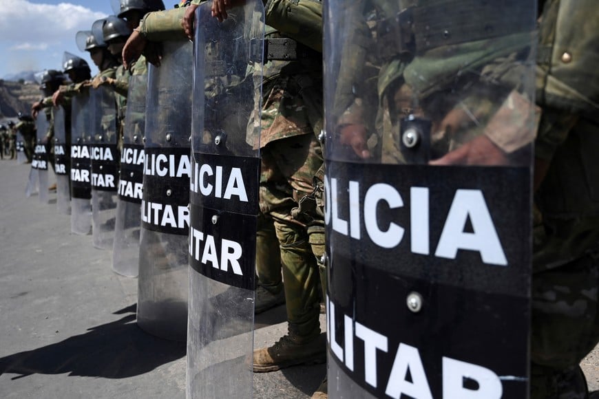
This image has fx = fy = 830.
> the tan combat boot seen at (290, 353) broader than 0.3 ft
Reply YES or NO.
YES
> how long the tan combat boot seen at (290, 353) in real life
1.0 ft, roughly.
> From end to end, how long is the transparent riot shield seen at (166, 195)?
Maybe 4.3 ft.
> What's the depth to the transparent riot shield seen at (166, 195)?
It's roughly 12.0 ft from the lens.
